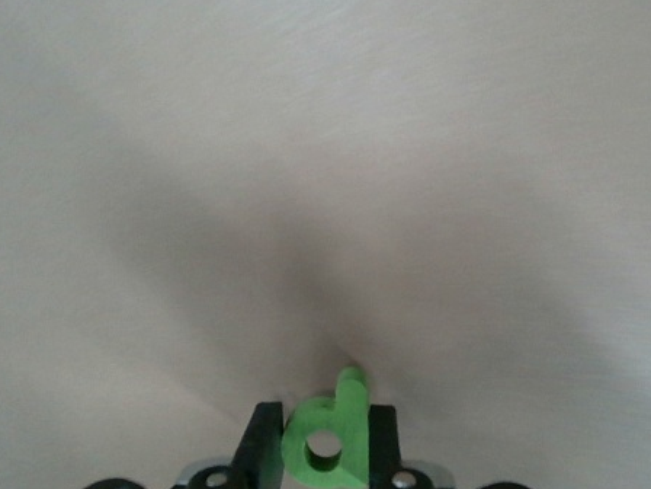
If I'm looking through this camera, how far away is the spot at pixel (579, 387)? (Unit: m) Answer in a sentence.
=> Seen from the camera, the spot at pixel (579, 387) lies at a depth of 0.162 m.
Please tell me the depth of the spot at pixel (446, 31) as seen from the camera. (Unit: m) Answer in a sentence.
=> Measured from the camera, the spot at pixel (446, 31) is 0.149 m away.
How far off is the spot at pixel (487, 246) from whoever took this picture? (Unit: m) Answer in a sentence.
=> The depth of the spot at pixel (487, 246) is 0.157 m.
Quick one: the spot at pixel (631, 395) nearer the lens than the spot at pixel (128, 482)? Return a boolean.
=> False
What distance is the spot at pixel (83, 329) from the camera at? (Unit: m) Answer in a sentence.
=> The depth of the spot at pixel (83, 329) is 0.173 m.
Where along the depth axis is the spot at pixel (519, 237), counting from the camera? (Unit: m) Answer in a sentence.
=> Looking through the camera, the spot at pixel (519, 237) is about 0.156 m away.
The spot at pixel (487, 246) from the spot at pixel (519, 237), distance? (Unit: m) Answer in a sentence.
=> The direct distance between the spot at pixel (487, 246) and the spot at pixel (519, 237) works out to 0.009 m.
